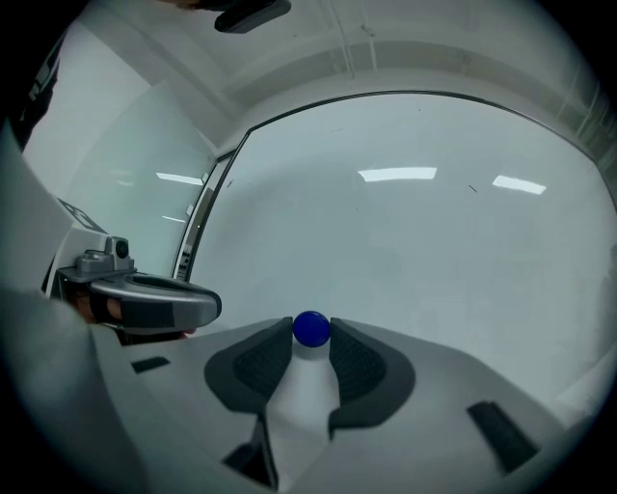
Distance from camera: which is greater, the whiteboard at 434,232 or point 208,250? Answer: Point 208,250 is deeper.
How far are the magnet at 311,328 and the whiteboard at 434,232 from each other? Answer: About 0.130 m apart.
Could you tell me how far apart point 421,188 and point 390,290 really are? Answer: My estimate is 0.106 m.
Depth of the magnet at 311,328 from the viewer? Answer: Approximately 0.096 m.
